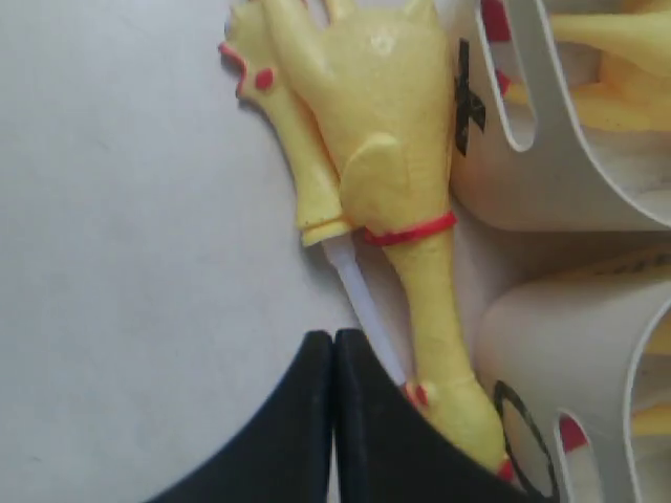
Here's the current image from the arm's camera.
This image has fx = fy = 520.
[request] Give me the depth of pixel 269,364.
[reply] 305 mm
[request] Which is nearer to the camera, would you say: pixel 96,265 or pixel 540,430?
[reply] Pixel 540,430
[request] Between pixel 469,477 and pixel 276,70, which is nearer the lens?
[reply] Pixel 469,477
